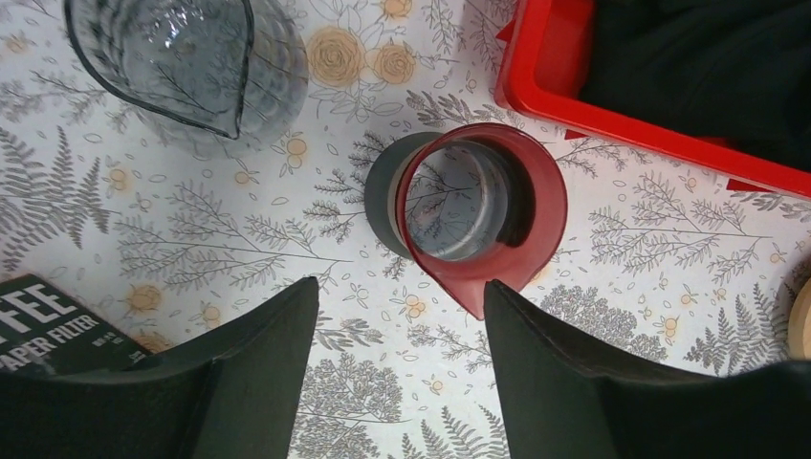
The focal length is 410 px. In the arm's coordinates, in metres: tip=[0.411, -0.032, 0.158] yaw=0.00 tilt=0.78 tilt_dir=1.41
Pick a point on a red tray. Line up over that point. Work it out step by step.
Red tray: pixel (612, 123)
Spot straight below the gripper: (369, 238)
Offset right in the picture ≈ 0.130 m
Offset up in the picture ≈ 0.073 m
Picture right, in the arm's axes = (cos(yaw), sin(yaw)) = (cos(0.00), sin(0.00)) = (1.000, 0.000)
Picture up, in the arm's axes = (-sin(yaw), cos(yaw)) = (0.000, 1.000)
Move = offset right · picture right + offset up · picture up = 0.130 · (1.000, 0.000) + 0.073 · (0.000, 1.000) = (0.130, 0.073) m
Goal = tip + move = (0.411, -0.032) + (0.130, 0.073) = (0.541, 0.041) m
Distance to move = √(0.130² + 0.073²) = 0.149 m
Lined up before the move (within 0.02 m)? 0.149 ≥ 0.02, so no
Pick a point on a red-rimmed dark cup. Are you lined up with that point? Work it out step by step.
Red-rimmed dark cup: pixel (536, 190)
Spot straight below the gripper: (369, 238)
Offset right in the picture ≈ 0.068 m
Offset up in the picture ≈ 0.035 m
Picture right, in the arm's axes = (cos(yaw), sin(yaw)) = (cos(0.00), sin(0.00)) = (1.000, 0.000)
Picture up, in the arm's axes = (-sin(yaw), cos(yaw)) = (0.000, 1.000)
Move = offset right · picture right + offset up · picture up = 0.068 · (1.000, 0.000) + 0.035 · (0.000, 1.000) = (0.068, 0.035) m
Goal = tip + move = (0.411, -0.032) + (0.068, 0.035) = (0.479, 0.003) m
Distance to move = √(0.068² + 0.035²) = 0.076 m
Lined up (within 0.02 m)? 0.076 ≥ 0.02, so no
